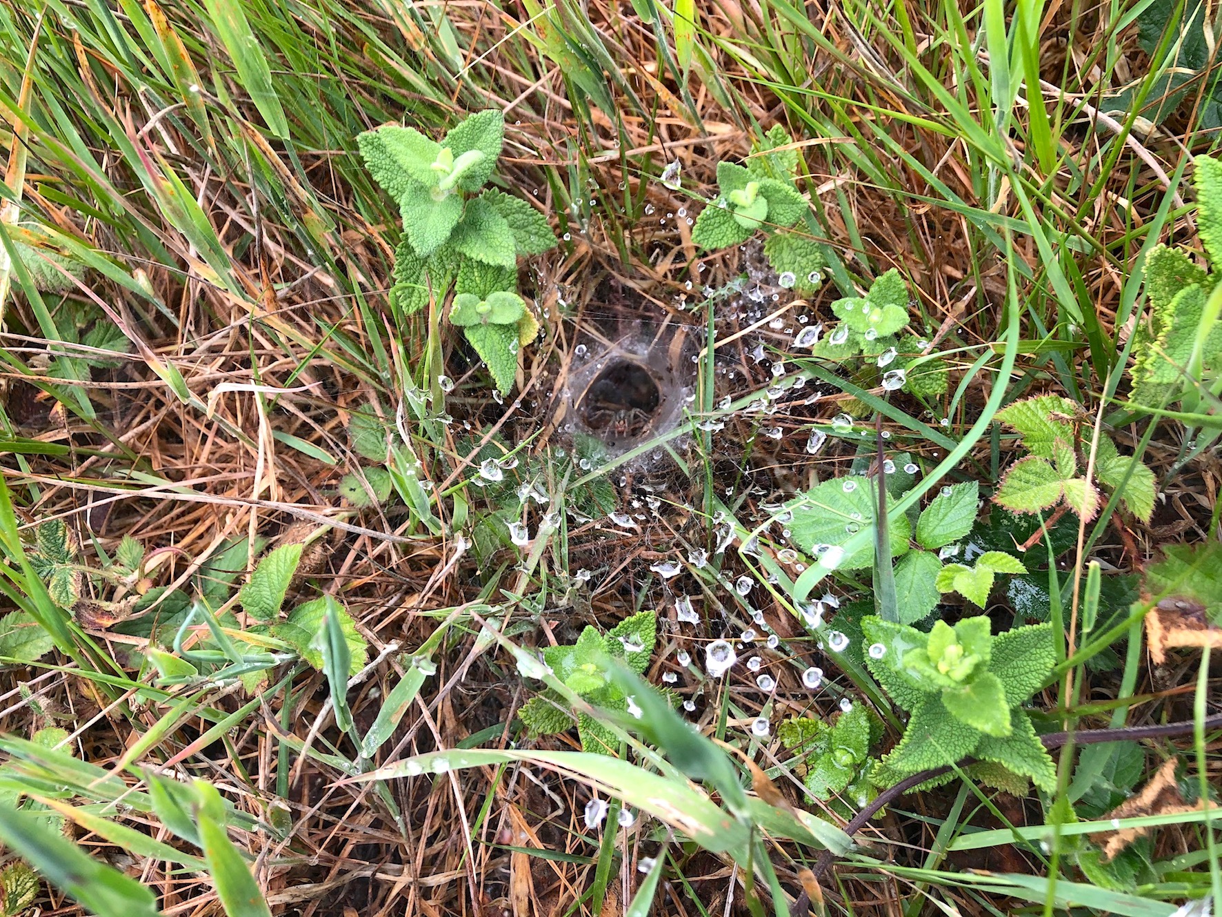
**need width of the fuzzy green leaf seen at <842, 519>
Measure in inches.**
I'd say 1.0in.

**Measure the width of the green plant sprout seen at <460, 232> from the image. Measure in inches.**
Around 1.7in across.

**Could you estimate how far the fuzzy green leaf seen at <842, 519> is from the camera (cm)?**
It's roughly 28.2cm from the lens.

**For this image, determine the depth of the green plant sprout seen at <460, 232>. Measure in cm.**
About 30.6cm.

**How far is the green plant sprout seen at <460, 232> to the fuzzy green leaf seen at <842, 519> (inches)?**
About 5.6in, straight-line.

